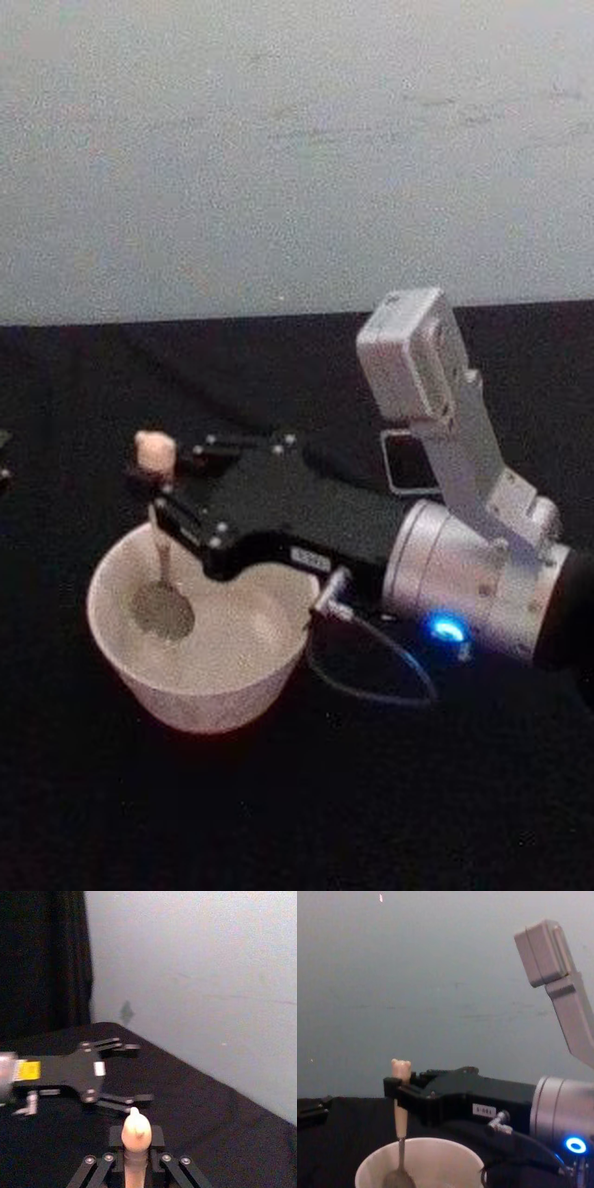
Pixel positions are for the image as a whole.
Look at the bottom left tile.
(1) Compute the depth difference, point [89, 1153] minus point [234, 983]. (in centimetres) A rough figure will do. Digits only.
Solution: -12
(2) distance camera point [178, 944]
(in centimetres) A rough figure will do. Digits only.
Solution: 56
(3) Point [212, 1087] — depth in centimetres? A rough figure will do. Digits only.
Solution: 52
